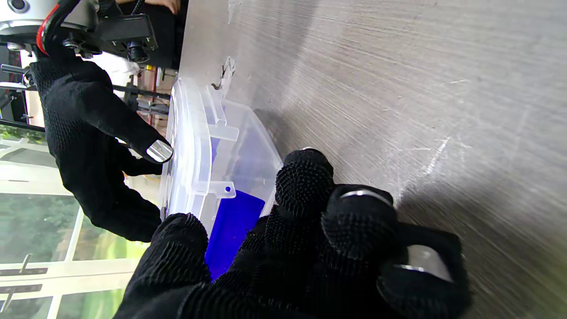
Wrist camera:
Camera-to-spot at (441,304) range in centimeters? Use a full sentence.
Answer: Measured from the camera, the spot at (441,304) is 7.1 centimeters away.
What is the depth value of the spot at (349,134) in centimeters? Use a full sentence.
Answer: Along the camera's viewing axis, the spot at (349,134) is 13.1 centimeters out.
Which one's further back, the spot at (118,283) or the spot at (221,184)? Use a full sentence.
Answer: Seen from the camera, of the spot at (118,283) and the spot at (221,184) the further one is the spot at (118,283).
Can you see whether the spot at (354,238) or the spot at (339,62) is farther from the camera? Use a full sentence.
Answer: Of the pair the spot at (354,238) and the spot at (339,62), the one farther out is the spot at (339,62).
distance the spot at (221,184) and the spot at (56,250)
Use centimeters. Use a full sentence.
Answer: The direct distance between the spot at (221,184) and the spot at (56,250) works out to 53.2 centimeters.
